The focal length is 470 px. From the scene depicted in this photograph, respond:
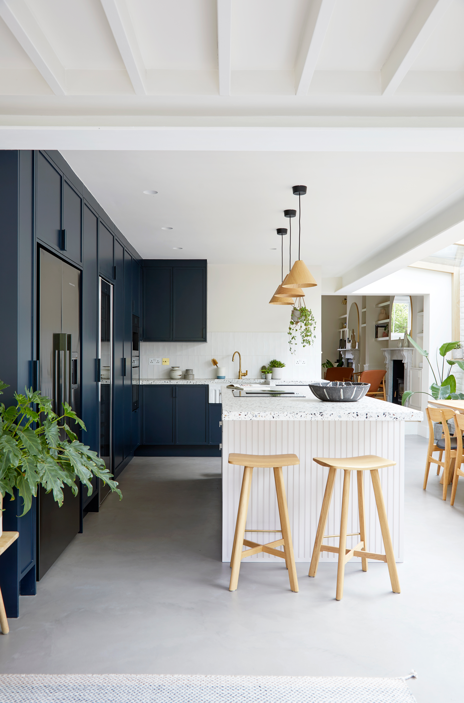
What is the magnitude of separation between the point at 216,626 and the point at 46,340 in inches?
67.2

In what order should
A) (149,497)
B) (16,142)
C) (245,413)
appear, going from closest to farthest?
1. (16,142)
2. (245,413)
3. (149,497)

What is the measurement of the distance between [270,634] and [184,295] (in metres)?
4.67

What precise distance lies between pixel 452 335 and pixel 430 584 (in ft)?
17.2

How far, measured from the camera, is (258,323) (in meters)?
6.56

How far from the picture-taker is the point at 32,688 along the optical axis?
1762mm

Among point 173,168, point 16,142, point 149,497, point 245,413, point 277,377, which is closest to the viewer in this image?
point 16,142

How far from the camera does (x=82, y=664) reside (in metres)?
1.90

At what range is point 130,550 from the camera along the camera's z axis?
3.08 m

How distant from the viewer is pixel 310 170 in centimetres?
319

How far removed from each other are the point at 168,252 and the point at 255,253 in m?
1.08

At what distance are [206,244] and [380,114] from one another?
11.2ft

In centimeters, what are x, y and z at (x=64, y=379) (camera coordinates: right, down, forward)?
(-104, 18, 295)

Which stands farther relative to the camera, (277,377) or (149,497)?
(277,377)

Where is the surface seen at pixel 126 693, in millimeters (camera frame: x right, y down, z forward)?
(-385, 1251, 1731)

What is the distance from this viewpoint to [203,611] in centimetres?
231

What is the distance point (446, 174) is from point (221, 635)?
10.2 ft

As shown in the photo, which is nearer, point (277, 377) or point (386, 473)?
point (386, 473)

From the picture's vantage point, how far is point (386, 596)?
248cm

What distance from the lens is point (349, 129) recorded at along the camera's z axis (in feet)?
6.82

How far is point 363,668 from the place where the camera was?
1.88 metres

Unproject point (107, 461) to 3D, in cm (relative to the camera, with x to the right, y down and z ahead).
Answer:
(-112, 99, 425)

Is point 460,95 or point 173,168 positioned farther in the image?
point 173,168
